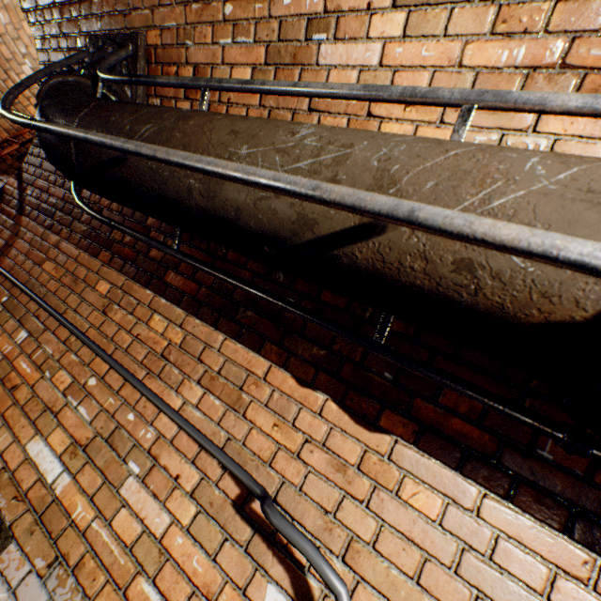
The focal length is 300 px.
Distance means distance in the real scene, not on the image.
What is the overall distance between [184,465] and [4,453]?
104 centimetres

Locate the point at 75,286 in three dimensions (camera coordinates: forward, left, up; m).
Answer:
(2.15, 1.61, 0.10)

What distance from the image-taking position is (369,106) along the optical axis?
1.31 m

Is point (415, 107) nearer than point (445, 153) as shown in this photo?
No

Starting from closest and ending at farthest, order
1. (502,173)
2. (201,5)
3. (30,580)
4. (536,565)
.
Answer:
(502,173) → (536,565) → (30,580) → (201,5)

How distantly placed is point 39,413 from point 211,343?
104 cm

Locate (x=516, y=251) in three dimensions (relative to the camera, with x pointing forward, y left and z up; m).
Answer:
(0.44, -0.32, 0.07)

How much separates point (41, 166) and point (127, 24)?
5.54 ft

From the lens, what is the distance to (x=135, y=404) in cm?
156

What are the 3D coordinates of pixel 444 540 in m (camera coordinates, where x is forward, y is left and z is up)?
(1.01, -0.48, -0.80)

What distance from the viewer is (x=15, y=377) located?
1.84 meters

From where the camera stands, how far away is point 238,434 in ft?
4.45

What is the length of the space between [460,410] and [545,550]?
44 centimetres

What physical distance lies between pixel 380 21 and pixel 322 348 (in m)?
1.37

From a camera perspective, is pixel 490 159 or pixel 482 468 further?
pixel 482 468

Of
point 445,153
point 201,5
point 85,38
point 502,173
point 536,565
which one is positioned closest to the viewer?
point 502,173

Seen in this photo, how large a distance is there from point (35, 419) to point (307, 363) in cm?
155

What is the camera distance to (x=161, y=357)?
167 cm

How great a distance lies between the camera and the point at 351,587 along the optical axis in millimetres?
1012

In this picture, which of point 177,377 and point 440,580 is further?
point 177,377

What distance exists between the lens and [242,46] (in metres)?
1.58

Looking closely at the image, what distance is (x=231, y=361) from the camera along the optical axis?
152 centimetres

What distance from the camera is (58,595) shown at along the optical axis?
1165 mm
